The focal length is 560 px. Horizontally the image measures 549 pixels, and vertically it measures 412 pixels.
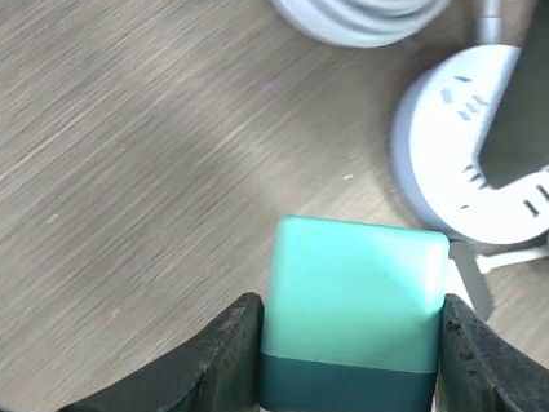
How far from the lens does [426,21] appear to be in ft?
0.937

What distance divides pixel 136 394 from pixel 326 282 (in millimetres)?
52

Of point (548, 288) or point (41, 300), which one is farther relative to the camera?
point (548, 288)

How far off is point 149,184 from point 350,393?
19.0 centimetres

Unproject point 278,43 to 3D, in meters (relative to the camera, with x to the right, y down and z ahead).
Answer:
(0.003, -0.085, 0.299)

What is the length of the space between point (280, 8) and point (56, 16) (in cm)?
10.6

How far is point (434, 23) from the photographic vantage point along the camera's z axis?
31.5 cm

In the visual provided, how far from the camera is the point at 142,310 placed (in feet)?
0.930

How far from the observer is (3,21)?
27.8 centimetres

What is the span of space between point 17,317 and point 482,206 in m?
0.235

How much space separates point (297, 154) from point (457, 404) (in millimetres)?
217

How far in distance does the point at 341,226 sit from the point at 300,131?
0.595ft

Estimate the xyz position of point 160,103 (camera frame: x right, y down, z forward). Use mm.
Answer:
(-54, -50, 288)

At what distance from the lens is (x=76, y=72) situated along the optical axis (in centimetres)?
28.2

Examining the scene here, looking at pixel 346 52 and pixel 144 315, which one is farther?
pixel 346 52

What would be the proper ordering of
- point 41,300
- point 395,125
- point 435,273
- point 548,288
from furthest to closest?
point 548,288 → point 395,125 → point 41,300 → point 435,273

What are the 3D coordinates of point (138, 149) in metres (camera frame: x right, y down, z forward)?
(-0.065, -0.027, 0.286)

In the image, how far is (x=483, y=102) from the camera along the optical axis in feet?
0.943

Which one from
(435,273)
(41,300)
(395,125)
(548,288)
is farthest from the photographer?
(548,288)

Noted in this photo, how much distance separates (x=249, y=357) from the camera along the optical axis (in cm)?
12.1

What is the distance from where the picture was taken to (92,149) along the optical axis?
28.2 centimetres

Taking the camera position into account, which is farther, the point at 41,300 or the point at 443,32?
the point at 443,32

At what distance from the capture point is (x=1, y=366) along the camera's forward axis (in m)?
0.273
